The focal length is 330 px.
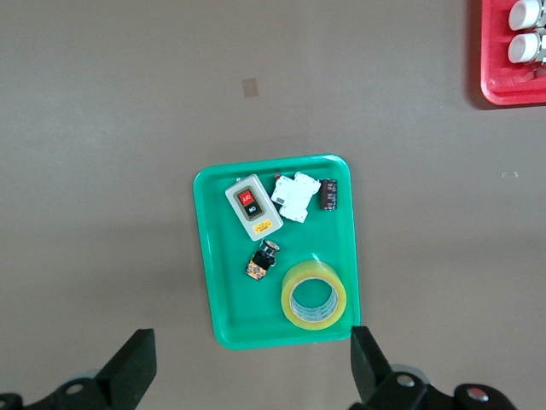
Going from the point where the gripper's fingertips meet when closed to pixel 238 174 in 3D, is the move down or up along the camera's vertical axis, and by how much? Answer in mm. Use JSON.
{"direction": "up", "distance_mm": 120}

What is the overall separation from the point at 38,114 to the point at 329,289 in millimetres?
594

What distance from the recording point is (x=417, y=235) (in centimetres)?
59.6

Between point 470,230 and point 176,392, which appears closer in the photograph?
point 470,230

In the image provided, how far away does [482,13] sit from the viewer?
533 millimetres

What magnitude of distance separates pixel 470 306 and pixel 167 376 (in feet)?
1.949

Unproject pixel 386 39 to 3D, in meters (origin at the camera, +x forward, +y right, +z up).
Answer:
(0.543, 0.184, 0.280)

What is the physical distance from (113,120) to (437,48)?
55.9cm

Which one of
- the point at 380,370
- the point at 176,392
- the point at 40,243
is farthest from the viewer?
the point at 176,392

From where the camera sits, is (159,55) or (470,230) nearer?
(159,55)

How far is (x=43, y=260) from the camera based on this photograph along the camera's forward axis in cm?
59.9

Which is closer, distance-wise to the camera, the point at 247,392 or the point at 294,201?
the point at 294,201

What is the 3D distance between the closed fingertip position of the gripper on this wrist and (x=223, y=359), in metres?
0.527

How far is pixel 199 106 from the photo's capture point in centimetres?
55.8

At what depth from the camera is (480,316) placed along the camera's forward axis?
62.1 centimetres

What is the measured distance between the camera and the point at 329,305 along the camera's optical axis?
1.936 ft

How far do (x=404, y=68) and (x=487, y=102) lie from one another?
155mm

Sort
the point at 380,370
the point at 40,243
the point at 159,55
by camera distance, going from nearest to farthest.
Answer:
1. the point at 380,370
2. the point at 159,55
3. the point at 40,243

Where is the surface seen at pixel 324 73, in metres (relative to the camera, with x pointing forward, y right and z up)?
(0.551, 0.082, 0.225)

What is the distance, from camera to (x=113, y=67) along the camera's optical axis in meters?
0.547

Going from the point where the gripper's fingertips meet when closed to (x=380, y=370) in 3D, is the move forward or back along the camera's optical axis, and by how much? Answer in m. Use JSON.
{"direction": "back", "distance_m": 0.051}

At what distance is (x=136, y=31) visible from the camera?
539 millimetres

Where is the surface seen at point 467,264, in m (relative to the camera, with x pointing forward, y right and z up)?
(0.605, 0.353, -0.102)

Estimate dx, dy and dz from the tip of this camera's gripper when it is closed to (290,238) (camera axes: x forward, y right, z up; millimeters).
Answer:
(429, 37, 9)

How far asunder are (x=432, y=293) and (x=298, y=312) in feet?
0.840

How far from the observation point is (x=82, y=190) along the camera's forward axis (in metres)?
0.580

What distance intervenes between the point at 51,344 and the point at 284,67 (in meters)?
0.667
